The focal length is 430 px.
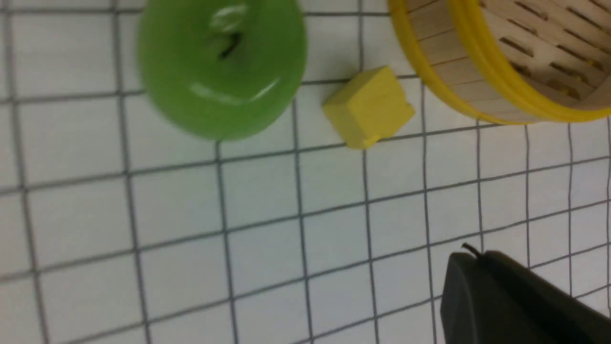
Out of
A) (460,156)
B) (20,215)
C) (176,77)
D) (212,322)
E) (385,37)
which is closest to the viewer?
(176,77)

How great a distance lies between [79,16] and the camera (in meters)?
0.22

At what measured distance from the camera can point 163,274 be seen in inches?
9.60

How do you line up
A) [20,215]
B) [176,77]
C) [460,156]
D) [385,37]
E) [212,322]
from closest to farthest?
[176,77] → [20,215] → [212,322] → [385,37] → [460,156]

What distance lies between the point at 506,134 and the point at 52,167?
0.30 meters

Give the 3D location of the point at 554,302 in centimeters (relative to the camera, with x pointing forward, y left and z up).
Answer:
(9.3, -5.3, -2.7)

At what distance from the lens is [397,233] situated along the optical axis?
299 mm

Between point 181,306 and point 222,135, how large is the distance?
107mm

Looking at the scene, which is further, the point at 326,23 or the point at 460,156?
the point at 460,156

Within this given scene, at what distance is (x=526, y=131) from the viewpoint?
1.094 feet

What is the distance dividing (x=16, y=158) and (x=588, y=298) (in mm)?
433

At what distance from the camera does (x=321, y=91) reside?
0.27 m

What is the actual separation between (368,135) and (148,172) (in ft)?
0.41

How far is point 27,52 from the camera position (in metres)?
0.21

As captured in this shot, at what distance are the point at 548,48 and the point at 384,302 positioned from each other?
8.16 inches

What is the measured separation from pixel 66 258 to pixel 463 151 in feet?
0.86

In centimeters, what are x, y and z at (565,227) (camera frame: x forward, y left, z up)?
(35.7, -21.3, -4.1)

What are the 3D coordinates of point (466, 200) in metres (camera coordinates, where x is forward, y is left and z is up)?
(0.318, -0.117, -0.017)

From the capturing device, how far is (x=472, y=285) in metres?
0.10

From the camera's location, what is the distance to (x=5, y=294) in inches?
8.52

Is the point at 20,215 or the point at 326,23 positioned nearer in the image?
the point at 20,215

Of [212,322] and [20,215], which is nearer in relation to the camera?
[20,215]

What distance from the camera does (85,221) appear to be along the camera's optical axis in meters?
0.23
